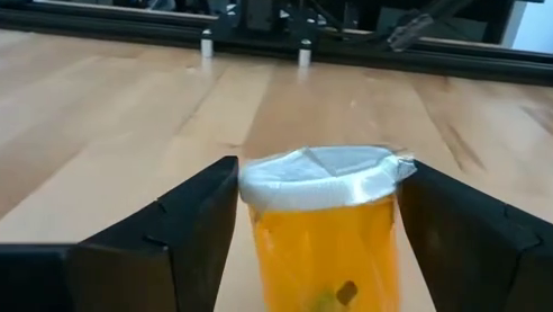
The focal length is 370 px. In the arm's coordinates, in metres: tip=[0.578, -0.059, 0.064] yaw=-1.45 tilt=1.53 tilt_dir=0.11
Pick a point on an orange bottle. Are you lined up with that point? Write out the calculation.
Orange bottle: pixel (324, 243)
Spot straight below the gripper: (319, 176)
Gap right in the picture ≈ 0.001 m
Gap up in the picture ≈ -0.020 m
Picture right, in the arm's axes = (cos(yaw), sin(yaw)) = (cos(-1.45), sin(-1.45)) = (0.121, -0.993)
Picture up, in the arm's axes = (-sin(yaw), cos(yaw)) = (0.993, 0.121)
Move = gap right * picture right + gap up * picture up = 0.001 * (0.121, -0.993) + (-0.020) * (0.993, 0.121) = (-0.020, -0.003) m
New position = tip + move = (0.578, -0.059) + (-0.020, -0.003) = (0.558, -0.062) m
Length of the move = sqrt((-0.020)^2 + (-0.003)^2) = 0.02022 m
Lined up (within 0.02 m)? 0.02022 >= 0.02, so no
